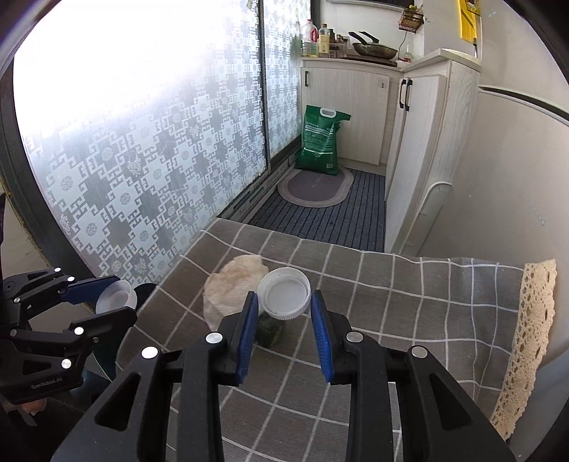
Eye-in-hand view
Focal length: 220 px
From where the camera stands, is point (450, 131) or point (201, 233) closer?
=> Point (201, 233).
Point (388, 106) is how far from the camera? A rough figure will do.
=> 97 cm.
Which one is deeper in the image, point (180, 197) or point (267, 357)?
=> Point (180, 197).
I'd like the distance from the camera to point (400, 331). A rough figure will do.
=> 16 cm.
Estimate the camera's range to point (421, 344). A rough figure will do.
=> 14 cm.
Distance, point (267, 357) to point (201, 233)? A rough figure will do.
=> 14 cm.
